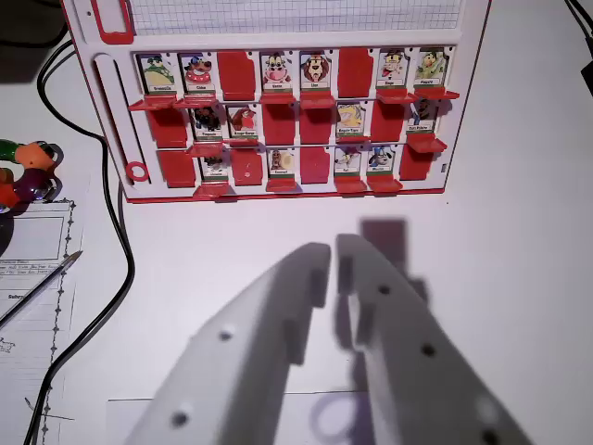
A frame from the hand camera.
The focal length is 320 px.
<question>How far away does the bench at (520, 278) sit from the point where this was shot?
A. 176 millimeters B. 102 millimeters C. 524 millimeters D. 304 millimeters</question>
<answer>D. 304 millimeters</answer>
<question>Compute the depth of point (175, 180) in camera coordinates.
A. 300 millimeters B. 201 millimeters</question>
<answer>A. 300 millimeters</answer>
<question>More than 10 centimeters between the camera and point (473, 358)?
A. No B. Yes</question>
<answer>B. Yes</answer>
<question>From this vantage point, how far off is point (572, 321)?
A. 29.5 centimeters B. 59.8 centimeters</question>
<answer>A. 29.5 centimeters</answer>
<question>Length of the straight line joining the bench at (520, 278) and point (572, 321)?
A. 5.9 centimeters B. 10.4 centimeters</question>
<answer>A. 5.9 centimeters</answer>
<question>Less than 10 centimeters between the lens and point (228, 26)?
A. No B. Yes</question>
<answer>A. No</answer>
